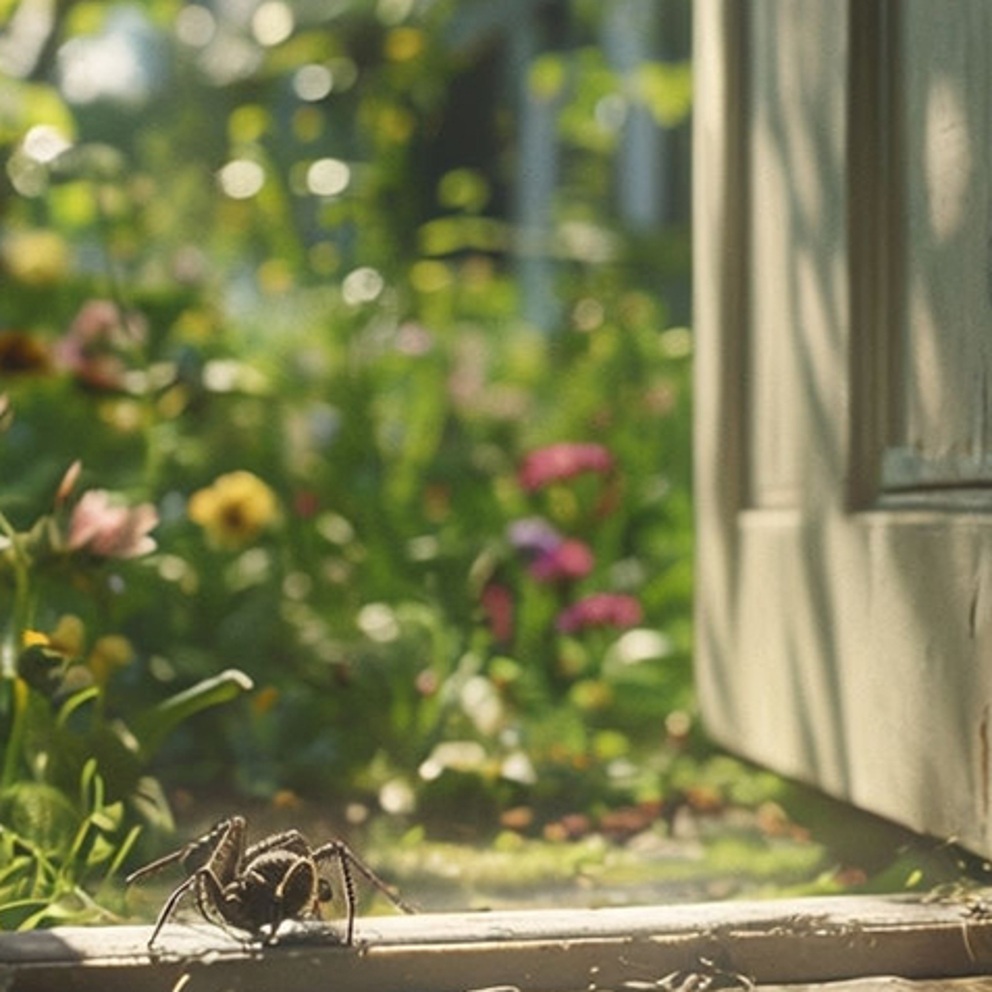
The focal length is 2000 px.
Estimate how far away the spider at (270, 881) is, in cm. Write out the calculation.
Endpoints: (126, 883), (380, 878)
Real size: about 22.1 cm
Size in pixels = sqrt((380 - 126)^2 + (883 - 878)^2) = 254 px
Depth = focal length * real size / size in pixels = 2000 * 22.1 / 254 = 174.0 cm
